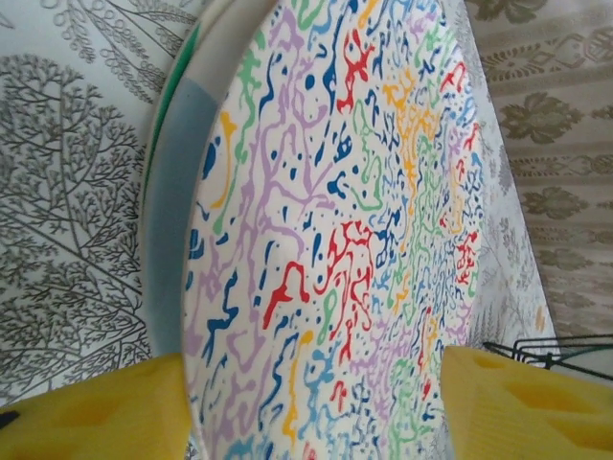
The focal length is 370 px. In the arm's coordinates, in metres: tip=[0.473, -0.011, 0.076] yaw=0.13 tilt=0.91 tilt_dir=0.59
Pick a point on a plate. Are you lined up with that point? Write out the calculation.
Plate: at (330, 268)
Spot straight below the gripper: (259, 344)
Offset right in the image ≈ 0.043 m
Offset up in the image ≈ 0.015 m
Image right, in the arm's axes = (cos(yaw), sin(yaw)) = (cos(0.13), sin(0.13)) = (0.992, 0.130)
Image up, in the arm's axes = (-sin(yaw), cos(yaw)) = (-0.130, 0.992)
Move = offset right × image right + offset up × image up = 0.043 × (0.992, 0.130) + 0.015 × (-0.130, 0.992) = (0.041, 0.020) m
Target = tip + move = (0.473, -0.011) + (0.041, 0.020) = (0.514, 0.009) m
Distance to move = √(0.041² + 0.020²) = 0.046 m
Lined up (within 0.02 m)? 0.046 ≥ 0.02, so no
